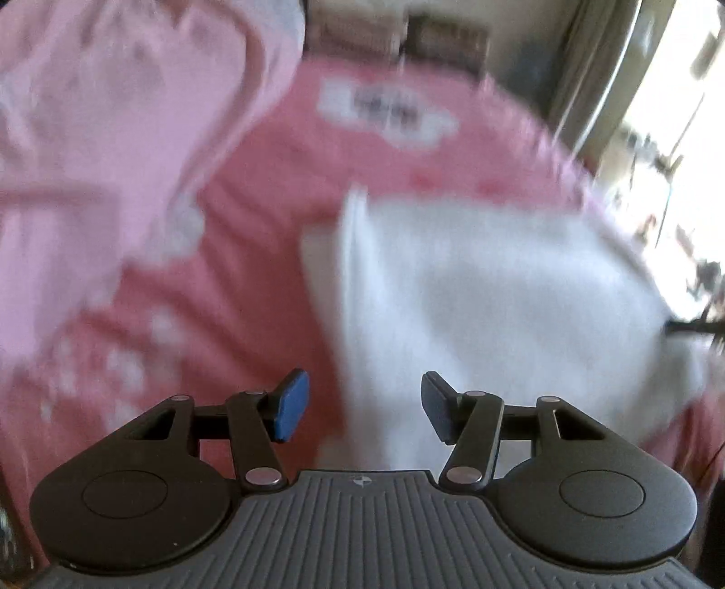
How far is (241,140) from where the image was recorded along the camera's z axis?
0.344 metres

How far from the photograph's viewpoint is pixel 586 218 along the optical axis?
0.379 metres

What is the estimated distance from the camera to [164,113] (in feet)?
0.755

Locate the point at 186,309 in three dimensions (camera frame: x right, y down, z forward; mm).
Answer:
(-121, 9, 208)

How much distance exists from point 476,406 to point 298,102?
1.630 feet

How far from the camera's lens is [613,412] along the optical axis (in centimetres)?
20.3

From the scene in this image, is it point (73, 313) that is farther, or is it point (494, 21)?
point (494, 21)

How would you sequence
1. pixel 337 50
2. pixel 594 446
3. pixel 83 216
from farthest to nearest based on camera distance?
1. pixel 337 50
2. pixel 83 216
3. pixel 594 446

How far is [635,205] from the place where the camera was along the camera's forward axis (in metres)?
1.793

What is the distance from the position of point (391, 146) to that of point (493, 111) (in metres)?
0.383

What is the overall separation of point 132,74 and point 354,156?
267mm

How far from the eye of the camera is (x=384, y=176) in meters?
0.363

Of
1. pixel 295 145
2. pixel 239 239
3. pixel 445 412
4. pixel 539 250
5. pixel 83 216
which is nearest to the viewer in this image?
pixel 445 412

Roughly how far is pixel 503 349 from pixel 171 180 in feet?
0.984

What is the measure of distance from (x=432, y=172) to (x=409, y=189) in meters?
0.065

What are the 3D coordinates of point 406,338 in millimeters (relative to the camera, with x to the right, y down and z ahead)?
(26, 25, 202)

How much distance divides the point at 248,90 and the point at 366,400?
357 mm

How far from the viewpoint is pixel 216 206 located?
275 mm

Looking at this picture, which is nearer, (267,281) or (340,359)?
(340,359)

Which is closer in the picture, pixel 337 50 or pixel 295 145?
pixel 295 145

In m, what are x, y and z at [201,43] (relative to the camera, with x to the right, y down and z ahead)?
(-0.187, -0.292, 0.274)

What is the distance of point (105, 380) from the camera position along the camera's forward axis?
0.162 metres

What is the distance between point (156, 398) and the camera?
0.167 meters
